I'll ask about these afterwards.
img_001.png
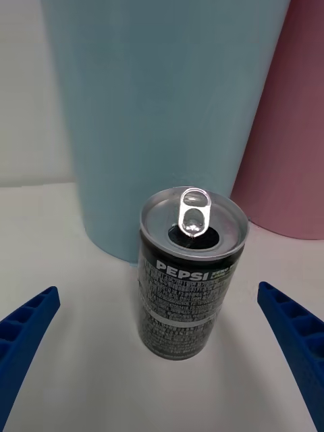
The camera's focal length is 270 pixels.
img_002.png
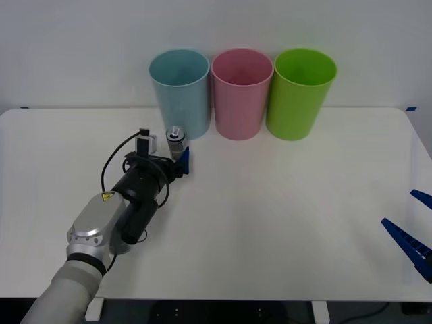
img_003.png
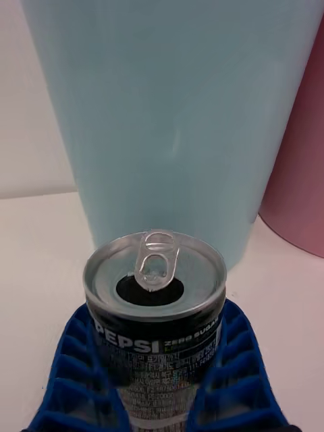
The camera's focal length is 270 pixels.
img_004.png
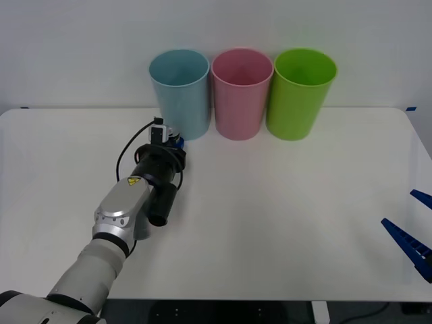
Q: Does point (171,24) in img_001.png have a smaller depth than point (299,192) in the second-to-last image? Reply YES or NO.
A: YES
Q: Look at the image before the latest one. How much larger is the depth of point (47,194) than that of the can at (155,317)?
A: 228 mm
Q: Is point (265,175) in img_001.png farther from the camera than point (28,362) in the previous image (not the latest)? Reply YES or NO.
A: YES
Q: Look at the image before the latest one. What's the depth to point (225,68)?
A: 102 mm
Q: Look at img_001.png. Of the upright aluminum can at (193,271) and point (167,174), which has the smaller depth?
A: the upright aluminum can at (193,271)
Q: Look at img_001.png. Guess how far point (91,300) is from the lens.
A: 205 mm
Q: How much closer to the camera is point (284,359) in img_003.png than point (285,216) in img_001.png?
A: 90 mm
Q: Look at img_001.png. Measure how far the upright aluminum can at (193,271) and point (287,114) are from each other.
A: 169 mm
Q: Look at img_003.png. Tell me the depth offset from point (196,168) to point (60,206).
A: 161 mm
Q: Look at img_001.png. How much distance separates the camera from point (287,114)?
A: 211 mm
